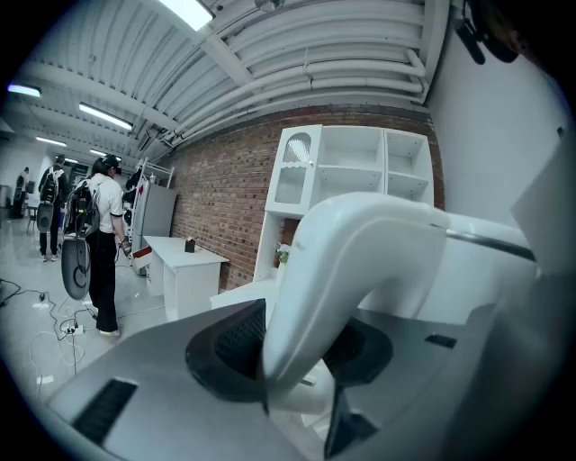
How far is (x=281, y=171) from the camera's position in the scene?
88.8cm

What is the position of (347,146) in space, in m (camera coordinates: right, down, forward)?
(0.466, -0.659, 0.904)

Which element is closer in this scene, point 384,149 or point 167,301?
point 384,149

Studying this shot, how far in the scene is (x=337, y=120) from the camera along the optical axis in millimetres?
1078

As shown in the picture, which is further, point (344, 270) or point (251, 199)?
point (251, 199)

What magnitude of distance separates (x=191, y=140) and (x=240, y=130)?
1.590 metres

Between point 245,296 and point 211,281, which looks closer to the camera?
point 245,296

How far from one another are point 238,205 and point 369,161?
131.4 centimetres

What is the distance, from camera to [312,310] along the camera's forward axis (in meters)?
0.050

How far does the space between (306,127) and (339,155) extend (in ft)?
1.125

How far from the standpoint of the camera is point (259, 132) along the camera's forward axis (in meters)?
1.437

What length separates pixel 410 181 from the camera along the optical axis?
2.051 feet

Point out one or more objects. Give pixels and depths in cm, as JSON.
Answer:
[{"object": "curved white handle", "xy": [360, 271], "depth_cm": 4.9}]

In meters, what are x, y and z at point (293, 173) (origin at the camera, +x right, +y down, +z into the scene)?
(0.041, -0.381, 0.851)

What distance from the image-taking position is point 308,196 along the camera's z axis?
0.790m

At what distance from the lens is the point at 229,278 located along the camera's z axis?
1.421 metres

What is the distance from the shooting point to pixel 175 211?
207.0cm

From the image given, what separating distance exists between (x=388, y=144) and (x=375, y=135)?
131mm
